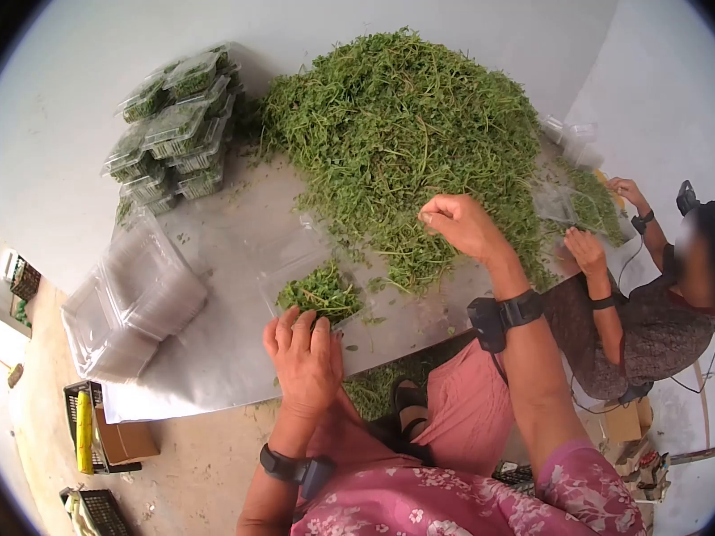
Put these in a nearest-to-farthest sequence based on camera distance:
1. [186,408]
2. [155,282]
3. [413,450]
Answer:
[155,282] → [186,408] → [413,450]

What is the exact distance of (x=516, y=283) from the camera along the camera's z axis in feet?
0.934

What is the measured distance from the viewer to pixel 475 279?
0.434 meters

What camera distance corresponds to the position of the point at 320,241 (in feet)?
1.537

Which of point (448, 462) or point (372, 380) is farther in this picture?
point (372, 380)

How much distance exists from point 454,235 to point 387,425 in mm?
523

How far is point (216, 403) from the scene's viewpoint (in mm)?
329

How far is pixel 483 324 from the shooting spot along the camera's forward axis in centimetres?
29.7

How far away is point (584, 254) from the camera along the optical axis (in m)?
0.441

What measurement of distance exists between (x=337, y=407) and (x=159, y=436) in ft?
3.866

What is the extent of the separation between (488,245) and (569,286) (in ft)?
2.160

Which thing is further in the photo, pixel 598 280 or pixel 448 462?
pixel 598 280

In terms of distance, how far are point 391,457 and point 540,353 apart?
0.937 feet

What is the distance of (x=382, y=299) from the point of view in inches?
16.41

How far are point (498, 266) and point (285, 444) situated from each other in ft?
1.127

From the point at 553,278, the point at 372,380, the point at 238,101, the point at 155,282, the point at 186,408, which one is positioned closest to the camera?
the point at 155,282

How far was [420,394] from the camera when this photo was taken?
62.7 cm

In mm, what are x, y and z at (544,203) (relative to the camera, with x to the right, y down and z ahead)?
(469, -167, 563)

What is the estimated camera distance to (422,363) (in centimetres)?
102.8

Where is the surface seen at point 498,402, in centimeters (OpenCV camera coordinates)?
(20.0, 19.1, 31.9)

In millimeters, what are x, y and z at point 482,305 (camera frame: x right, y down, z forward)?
(147, 44, 298)

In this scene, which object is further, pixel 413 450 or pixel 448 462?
pixel 413 450

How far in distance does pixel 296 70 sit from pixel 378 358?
830mm
